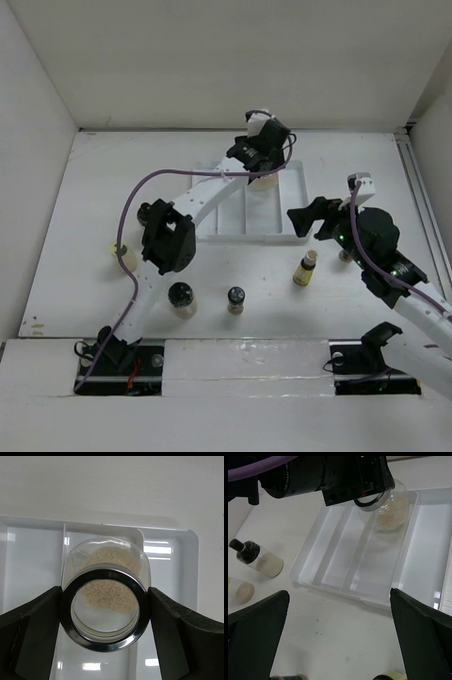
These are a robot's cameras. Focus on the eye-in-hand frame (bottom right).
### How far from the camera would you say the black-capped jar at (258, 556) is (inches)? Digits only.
18.7

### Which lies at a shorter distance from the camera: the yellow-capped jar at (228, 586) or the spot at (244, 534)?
yellow-capped jar at (228, 586)

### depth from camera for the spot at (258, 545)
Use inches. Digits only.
18.9

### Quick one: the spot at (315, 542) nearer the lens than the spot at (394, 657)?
Nope

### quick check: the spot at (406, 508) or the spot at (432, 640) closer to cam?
spot at (432, 640)

